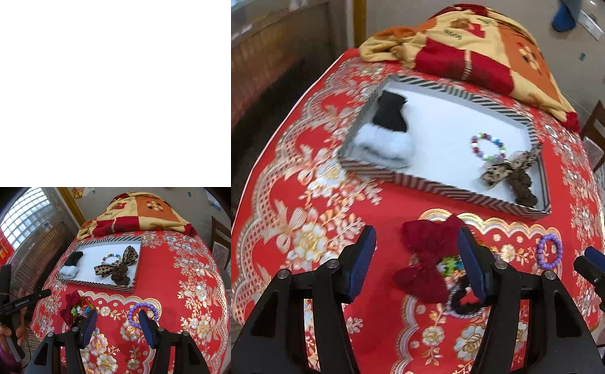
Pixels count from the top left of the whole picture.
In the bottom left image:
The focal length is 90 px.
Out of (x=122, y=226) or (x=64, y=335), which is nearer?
(x=64, y=335)

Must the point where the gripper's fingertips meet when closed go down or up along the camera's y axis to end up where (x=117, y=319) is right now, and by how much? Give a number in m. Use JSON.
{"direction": "down", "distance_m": 0.039}

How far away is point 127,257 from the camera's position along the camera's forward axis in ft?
0.832

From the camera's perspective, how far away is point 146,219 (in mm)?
330

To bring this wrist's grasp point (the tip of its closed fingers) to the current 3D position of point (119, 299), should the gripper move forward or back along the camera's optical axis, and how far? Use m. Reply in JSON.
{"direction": "forward", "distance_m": 0.104}

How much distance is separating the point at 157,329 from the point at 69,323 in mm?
238

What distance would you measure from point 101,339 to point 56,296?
267 mm

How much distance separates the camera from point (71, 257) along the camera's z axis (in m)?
0.338

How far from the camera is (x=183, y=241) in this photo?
0.895 feet

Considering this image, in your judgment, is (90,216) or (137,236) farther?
(90,216)

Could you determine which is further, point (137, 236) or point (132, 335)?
point (137, 236)

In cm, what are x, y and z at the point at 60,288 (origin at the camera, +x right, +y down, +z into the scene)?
(-23.9, -0.3, 33.1)

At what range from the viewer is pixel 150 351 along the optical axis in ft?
0.495

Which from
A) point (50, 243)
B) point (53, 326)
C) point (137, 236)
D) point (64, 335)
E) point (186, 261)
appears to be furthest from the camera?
point (50, 243)

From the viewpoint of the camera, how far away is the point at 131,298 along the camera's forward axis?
22.6cm

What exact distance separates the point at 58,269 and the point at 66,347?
0.494 meters

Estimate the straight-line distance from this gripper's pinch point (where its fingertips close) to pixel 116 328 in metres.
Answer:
0.092

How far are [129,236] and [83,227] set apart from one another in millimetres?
357

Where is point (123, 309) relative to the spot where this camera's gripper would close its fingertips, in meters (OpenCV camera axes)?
(0.016, 0.015, 0.089)

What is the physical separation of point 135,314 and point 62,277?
32.0 cm

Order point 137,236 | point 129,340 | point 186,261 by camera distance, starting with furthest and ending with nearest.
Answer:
point 137,236
point 186,261
point 129,340

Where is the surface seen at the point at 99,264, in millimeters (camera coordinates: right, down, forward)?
(-64, -94, 321)

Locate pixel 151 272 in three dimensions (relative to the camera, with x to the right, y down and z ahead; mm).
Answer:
(102, -49, 246)

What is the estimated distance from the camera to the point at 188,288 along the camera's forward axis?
0.617ft

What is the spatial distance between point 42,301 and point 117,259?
42.2 cm

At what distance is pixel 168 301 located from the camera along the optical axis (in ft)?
0.634

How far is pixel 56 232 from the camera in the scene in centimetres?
48.1
